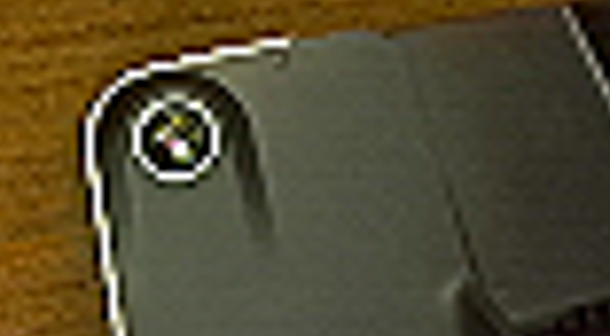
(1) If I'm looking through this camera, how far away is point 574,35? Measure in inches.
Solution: 23.3
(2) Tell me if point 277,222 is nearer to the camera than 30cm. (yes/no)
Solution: No
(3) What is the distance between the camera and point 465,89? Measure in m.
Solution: 0.556
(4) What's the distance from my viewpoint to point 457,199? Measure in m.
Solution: 0.520
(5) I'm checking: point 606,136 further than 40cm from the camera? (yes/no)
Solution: Yes
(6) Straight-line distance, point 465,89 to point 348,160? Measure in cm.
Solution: 13.6
